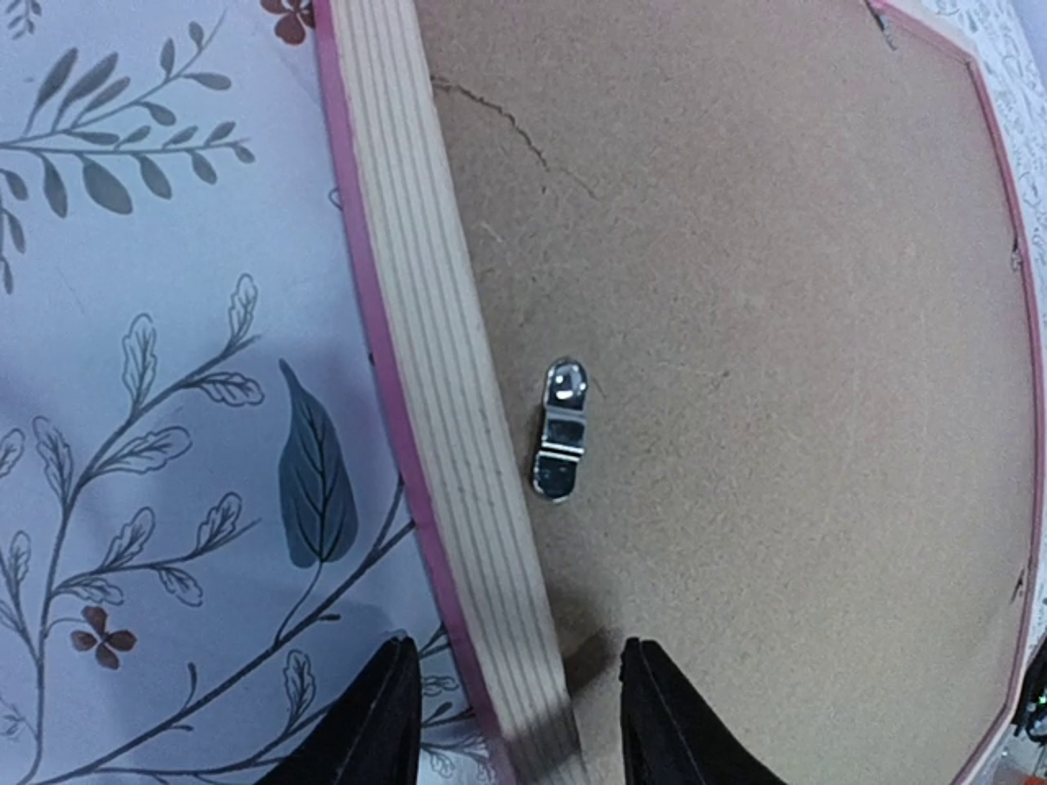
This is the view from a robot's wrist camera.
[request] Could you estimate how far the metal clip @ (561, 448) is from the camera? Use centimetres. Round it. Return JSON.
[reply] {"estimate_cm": 10}
